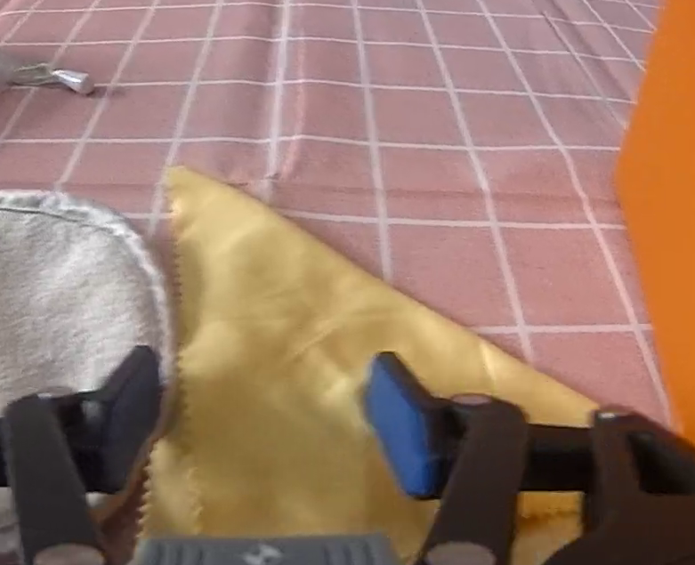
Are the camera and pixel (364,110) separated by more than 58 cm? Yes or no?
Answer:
No
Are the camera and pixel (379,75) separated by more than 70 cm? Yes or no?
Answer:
No
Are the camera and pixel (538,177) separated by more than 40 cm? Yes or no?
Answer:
No
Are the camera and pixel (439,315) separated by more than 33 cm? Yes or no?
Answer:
No
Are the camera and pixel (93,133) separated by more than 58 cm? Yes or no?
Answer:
No
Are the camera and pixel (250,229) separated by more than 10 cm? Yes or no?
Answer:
Yes
